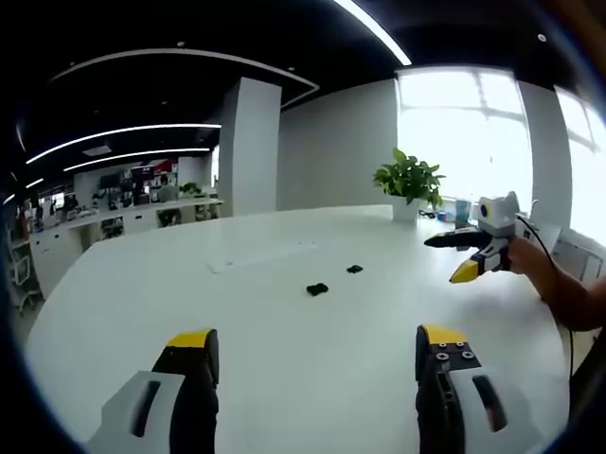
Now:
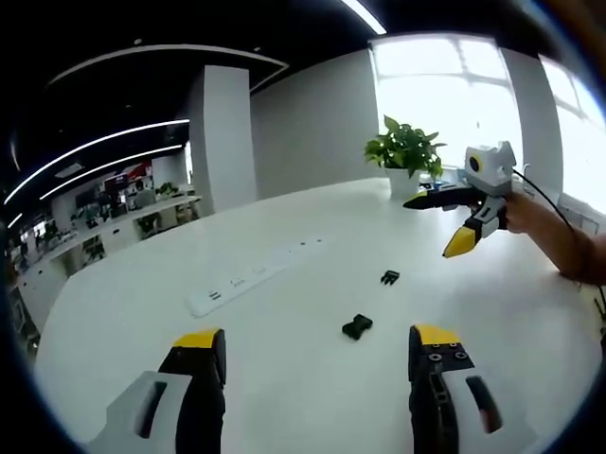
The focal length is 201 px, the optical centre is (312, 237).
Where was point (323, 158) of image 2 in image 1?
[342, 180]
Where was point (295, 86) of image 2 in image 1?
[324, 108]
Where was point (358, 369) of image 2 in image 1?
[309, 312]
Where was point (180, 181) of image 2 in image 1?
[204, 183]
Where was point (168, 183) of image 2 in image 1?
[192, 183]
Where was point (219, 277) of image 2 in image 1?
[233, 256]
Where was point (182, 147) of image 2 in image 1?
[209, 150]
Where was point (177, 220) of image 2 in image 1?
[195, 219]
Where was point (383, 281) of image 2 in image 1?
[349, 272]
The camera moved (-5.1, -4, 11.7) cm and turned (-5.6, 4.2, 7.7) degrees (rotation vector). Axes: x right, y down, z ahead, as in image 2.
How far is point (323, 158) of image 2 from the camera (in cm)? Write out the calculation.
In image 1: (342, 180)
Lens distortion: small
Corrected for the turn = (342, 180) rotated by (5.6, -4.2, -7.7) degrees = (318, 156)
Parallax in x = 318 - 323 = -5 px, too small to triangulate
Depth by eye: about 249.5 cm
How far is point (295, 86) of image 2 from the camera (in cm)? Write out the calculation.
In image 1: (324, 108)
Lens distortion: too large to triangulate
Depth by eye: about 229.4 cm
